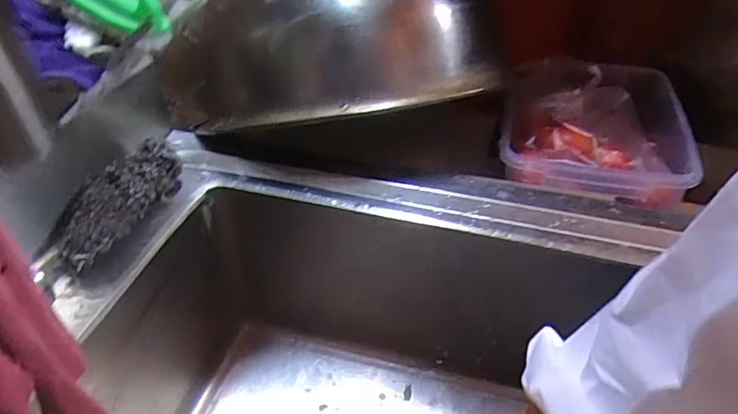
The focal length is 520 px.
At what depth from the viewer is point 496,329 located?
1.913 feet

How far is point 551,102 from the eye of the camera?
66.9 centimetres

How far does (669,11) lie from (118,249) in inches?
48.51

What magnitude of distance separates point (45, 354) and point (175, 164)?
13.60 inches

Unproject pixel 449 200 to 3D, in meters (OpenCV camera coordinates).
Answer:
(0.084, -0.007, 0.540)

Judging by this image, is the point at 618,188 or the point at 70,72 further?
the point at 618,188

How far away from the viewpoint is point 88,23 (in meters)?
0.40

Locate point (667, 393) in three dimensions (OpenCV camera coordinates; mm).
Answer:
(149, 93, 260)

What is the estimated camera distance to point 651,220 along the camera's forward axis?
0.50 meters

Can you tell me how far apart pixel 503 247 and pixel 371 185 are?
0.15m

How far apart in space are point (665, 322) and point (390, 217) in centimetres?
29.6

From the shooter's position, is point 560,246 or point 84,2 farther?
point 560,246

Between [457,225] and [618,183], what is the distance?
0.625 feet

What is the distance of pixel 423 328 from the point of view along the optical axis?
63.0 cm

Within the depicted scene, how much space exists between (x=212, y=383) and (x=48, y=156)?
0.32 m

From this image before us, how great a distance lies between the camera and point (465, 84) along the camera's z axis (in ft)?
1.85

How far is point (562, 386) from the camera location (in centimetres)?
30.4

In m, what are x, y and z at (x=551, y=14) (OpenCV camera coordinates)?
(0.361, -0.382, 1.030)

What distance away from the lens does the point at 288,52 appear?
0.56 metres

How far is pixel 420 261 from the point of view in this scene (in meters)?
0.56

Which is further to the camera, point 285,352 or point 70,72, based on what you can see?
point 285,352

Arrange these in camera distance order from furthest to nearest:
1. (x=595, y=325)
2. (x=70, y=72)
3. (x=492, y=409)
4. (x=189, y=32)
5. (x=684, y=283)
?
(x=189, y=32) > (x=492, y=409) > (x=70, y=72) > (x=595, y=325) > (x=684, y=283)

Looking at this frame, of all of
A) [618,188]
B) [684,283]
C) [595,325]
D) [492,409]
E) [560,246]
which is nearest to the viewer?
[684,283]
